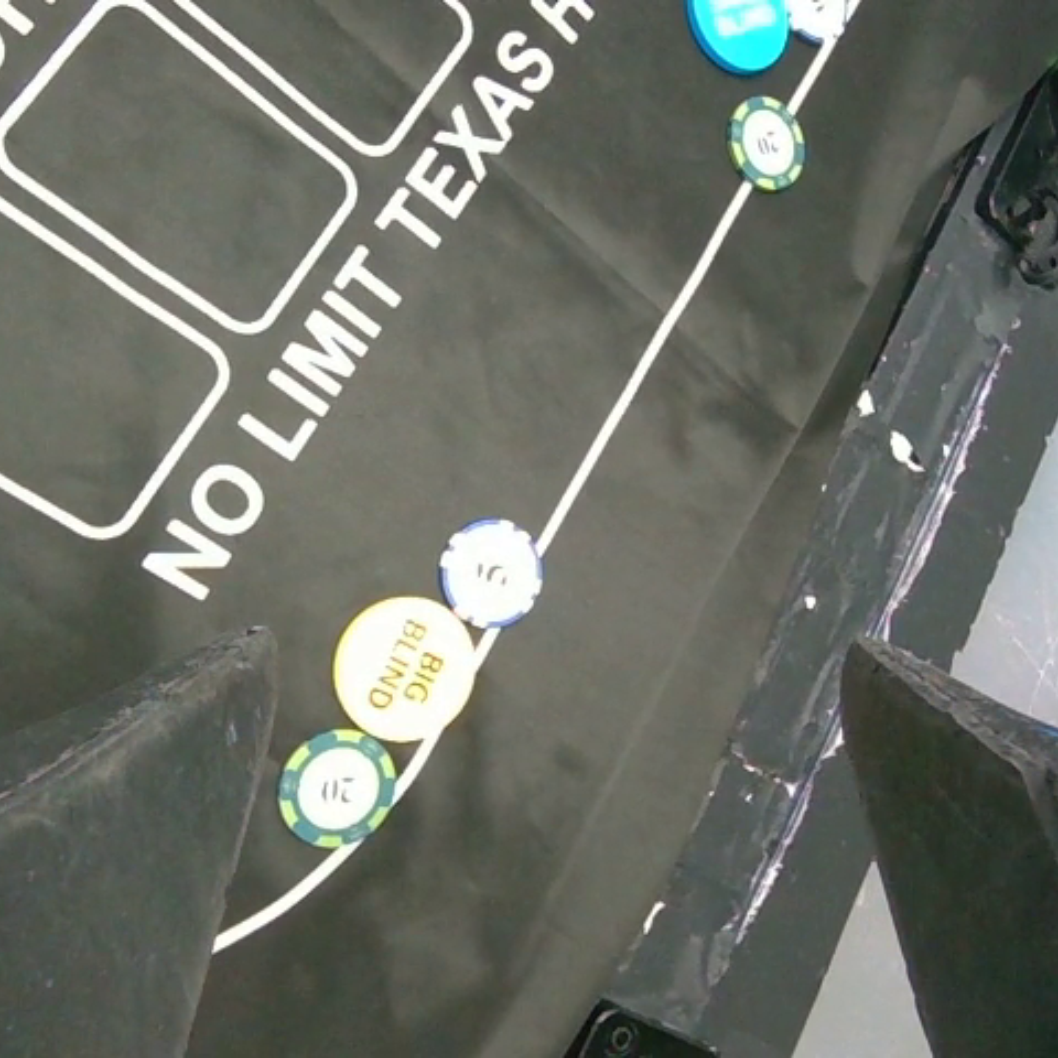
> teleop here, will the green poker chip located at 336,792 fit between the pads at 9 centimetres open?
Yes
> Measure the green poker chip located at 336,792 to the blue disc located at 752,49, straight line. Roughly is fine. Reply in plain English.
Around 34 centimetres.
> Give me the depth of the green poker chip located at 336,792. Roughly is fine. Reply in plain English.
It's 32 centimetres away.
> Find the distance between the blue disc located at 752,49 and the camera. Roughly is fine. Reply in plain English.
Around 40 centimetres.
